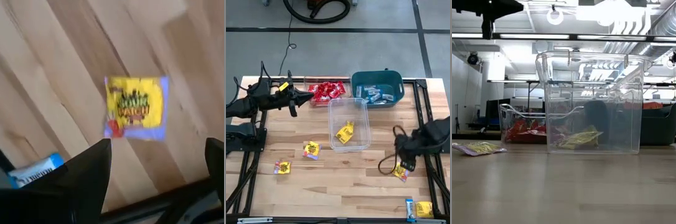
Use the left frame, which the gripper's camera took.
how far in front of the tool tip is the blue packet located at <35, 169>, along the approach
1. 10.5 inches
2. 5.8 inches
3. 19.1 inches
2
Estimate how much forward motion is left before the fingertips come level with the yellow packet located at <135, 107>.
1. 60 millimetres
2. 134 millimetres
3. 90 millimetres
2
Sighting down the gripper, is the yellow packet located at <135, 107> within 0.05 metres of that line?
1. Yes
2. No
1
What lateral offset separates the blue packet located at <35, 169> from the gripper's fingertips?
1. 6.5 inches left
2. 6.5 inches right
1
